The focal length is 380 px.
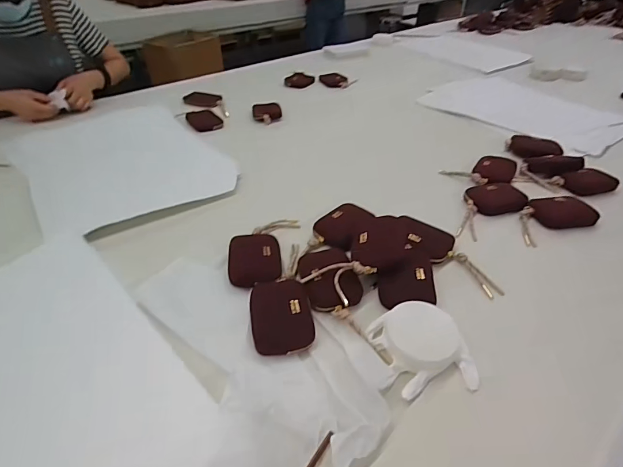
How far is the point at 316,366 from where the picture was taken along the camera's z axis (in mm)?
475

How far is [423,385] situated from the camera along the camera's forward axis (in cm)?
46.3

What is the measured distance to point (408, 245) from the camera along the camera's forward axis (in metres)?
0.63

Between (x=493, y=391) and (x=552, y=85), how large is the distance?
1.48 m

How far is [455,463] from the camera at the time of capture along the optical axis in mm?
409

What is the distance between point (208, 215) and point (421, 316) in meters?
0.38

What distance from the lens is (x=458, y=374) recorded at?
0.48 m

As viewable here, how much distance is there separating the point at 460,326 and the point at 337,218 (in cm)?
27.4

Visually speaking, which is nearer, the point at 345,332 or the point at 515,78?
the point at 345,332

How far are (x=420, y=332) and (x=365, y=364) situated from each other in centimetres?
8.7

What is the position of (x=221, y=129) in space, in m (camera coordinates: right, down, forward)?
(-0.248, -0.290, 1.048)

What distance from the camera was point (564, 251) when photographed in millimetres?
675

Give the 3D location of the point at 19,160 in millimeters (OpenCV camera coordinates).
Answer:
(-677, -170, 876)

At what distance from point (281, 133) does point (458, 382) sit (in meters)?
0.79

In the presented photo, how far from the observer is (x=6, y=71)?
102.9cm

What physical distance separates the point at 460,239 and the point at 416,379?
308 millimetres

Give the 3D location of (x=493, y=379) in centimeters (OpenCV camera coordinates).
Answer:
(23.0, 18.5, 47.8)

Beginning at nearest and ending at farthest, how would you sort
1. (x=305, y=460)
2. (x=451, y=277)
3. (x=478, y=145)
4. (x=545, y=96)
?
(x=305, y=460)
(x=451, y=277)
(x=478, y=145)
(x=545, y=96)

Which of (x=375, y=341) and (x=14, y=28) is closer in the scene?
(x=375, y=341)

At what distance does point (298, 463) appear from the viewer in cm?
39.6

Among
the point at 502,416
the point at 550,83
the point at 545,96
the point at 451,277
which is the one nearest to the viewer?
the point at 502,416

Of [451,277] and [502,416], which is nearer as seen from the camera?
[502,416]

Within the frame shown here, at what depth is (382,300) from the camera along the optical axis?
22.32 inches
